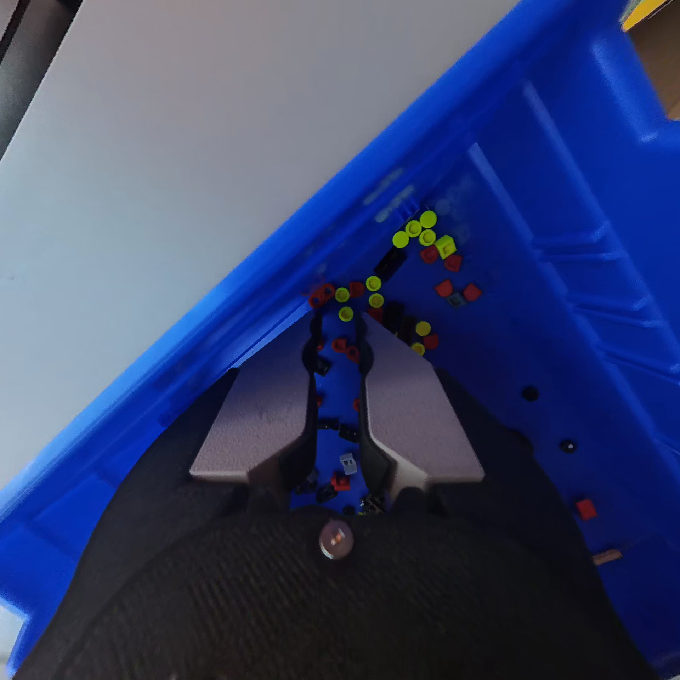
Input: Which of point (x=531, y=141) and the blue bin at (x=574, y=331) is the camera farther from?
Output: It would be the blue bin at (x=574, y=331).
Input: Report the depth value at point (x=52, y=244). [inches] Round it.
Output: Around 6 inches.
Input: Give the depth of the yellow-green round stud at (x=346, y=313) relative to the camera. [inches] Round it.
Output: The camera is 6 inches from the yellow-green round stud at (x=346, y=313).
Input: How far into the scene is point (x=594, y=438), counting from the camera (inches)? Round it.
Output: Maybe 7 inches.
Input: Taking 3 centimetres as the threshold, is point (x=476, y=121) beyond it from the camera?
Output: Yep.
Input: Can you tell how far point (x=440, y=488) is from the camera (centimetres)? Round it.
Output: That's 6 centimetres.
